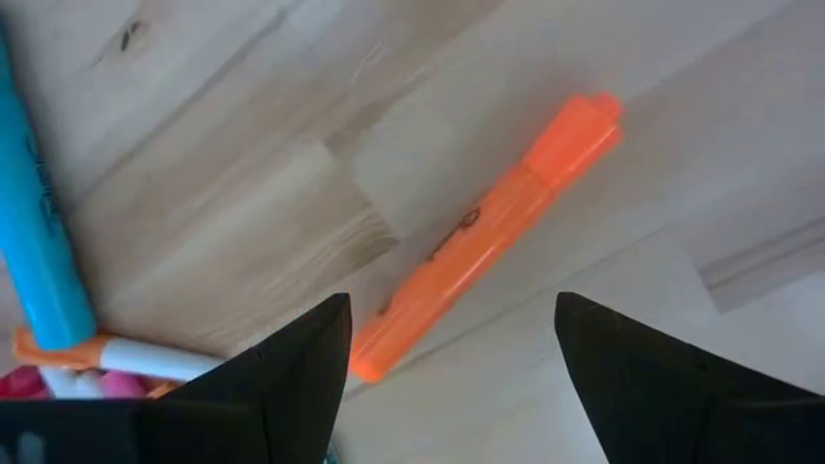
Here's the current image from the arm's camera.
Starting from the middle of the photo, should the arm slide right or left to touch the light-blue marker seen at [35, 246]?
left
In image pixels, stepping by dx = x of the orange marker seen at [583, 134] minus x of the light-blue marker seen at [35, 246] moves you which way, right or left?
right
